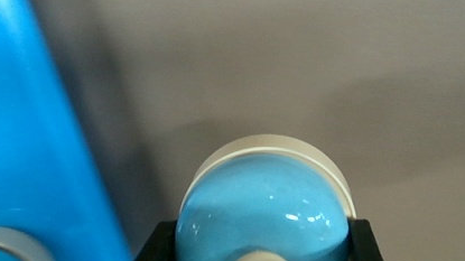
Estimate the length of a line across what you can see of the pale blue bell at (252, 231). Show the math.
True span ≈ 5.5 cm
Edge pixels: (177, 221), (349, 245)
Span in pixels = √((349 - 177)² + (245 - 221)²) = 174 px
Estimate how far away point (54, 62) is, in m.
0.228
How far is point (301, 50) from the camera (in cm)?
23.1
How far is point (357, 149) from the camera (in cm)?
24.7
